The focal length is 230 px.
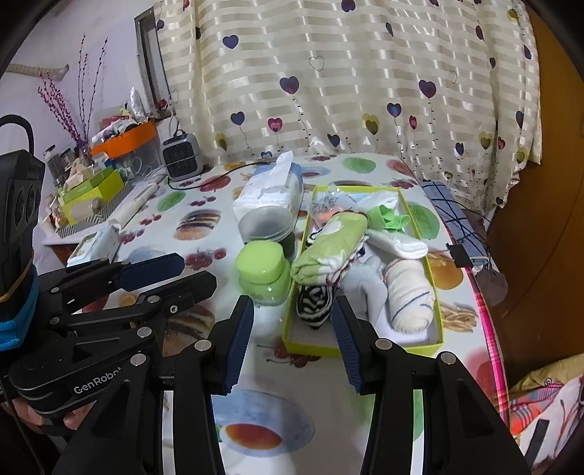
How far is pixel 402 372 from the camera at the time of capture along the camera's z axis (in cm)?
6.1

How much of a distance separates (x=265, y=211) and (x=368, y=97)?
563 mm

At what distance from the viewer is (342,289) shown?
0.204m

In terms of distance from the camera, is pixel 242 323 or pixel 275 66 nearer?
pixel 242 323

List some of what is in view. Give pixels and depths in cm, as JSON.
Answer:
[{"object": "green rolled sock", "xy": [327, 246], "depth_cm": 21.2}, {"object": "lime-green box", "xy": [316, 348], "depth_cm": 18.4}, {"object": "cream rolled sock", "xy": [411, 297], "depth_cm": 18.1}, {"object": "white folded sock", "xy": [397, 241], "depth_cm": 20.9}, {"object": "black-and-white striped sock", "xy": [314, 302], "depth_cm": 20.8}]

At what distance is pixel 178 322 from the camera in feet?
0.807

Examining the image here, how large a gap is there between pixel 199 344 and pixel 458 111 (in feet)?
2.919

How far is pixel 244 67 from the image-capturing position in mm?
522

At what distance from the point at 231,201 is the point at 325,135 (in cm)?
42.1

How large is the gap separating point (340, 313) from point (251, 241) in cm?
17.5

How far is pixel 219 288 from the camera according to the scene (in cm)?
28.2

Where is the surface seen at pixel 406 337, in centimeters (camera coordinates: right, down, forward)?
(11.7, 9.2, 19.0)

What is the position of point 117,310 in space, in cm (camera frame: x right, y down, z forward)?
(-8.6, 3.2, 8.3)

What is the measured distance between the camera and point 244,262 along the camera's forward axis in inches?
8.97

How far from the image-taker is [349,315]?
0.326 ft

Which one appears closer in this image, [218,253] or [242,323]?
[242,323]

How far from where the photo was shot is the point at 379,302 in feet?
0.619

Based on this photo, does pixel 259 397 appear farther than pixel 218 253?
No
